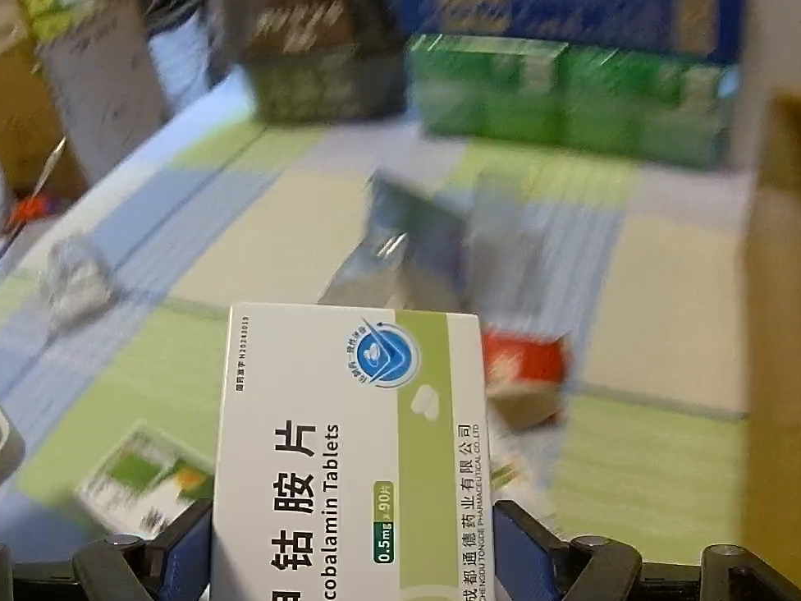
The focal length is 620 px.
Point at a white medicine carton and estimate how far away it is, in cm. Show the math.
Location: (354, 524)
Endpoints: (215, 494), (491, 504)
Size in the image = √((491 - 215)² + (504 - 494)²) = 276 px
True size ≈ 6.1 cm
Depth = focal length × true size / size in the image = 620 × 6.1 / 276 = 13.7 cm
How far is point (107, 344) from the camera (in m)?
0.397
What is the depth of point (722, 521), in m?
0.240
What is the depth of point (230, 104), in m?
0.643
